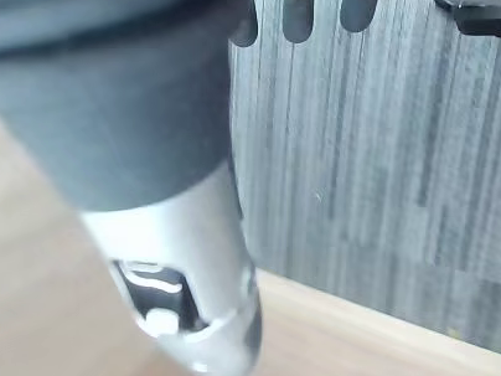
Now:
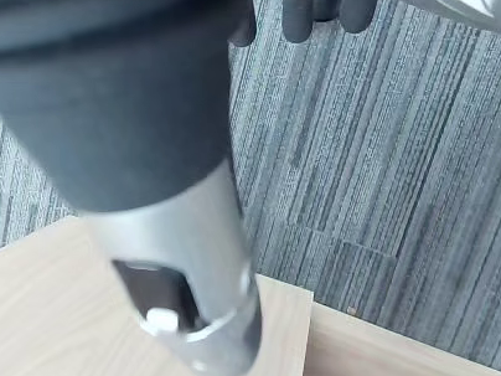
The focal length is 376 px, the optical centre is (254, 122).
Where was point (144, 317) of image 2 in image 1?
on the gripper
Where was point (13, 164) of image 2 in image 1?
hidden
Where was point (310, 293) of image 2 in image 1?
[460, 336]
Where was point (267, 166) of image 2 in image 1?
[392, 208]
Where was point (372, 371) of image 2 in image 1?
out of view
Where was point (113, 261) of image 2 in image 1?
on the gripper
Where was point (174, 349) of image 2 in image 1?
on the gripper
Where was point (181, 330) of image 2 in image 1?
on the gripper
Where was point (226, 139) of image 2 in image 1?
on the gripper
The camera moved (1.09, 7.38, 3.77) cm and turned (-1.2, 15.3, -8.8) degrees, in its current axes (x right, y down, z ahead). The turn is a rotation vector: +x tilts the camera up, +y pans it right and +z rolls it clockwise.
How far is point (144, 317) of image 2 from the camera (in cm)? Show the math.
Same point in image 1: it moves with the camera, so can't triangulate
Depth by eye ≈ 6.6 cm
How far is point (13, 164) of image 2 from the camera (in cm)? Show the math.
Same point in image 1: hidden, so can't triangulate
Depth by eye ≈ 69.8 cm
